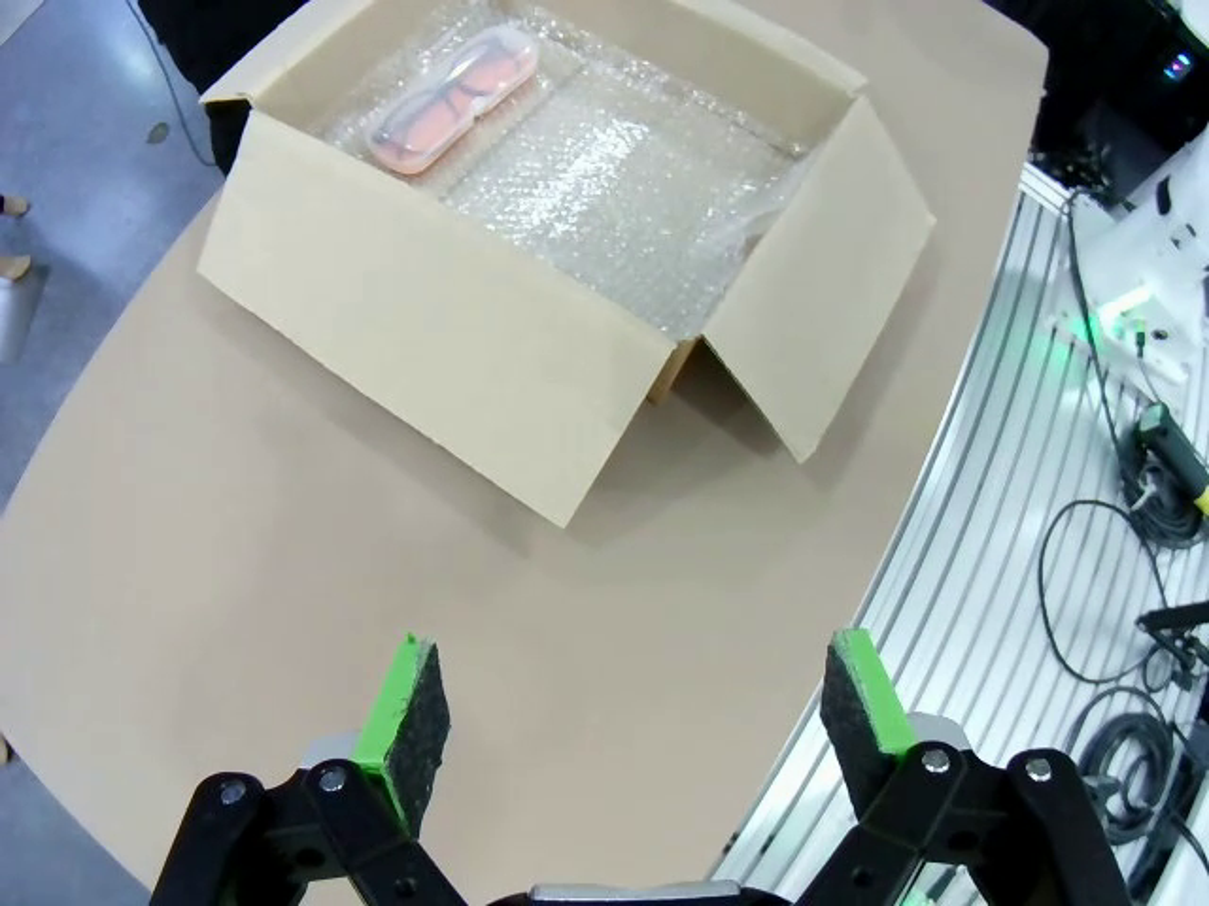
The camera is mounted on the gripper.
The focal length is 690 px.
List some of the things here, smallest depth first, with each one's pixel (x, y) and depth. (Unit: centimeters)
1. cardboard box: [531, 376]; 38.5 cm
2. bubble wrap: [614, 170]; 49.7 cm

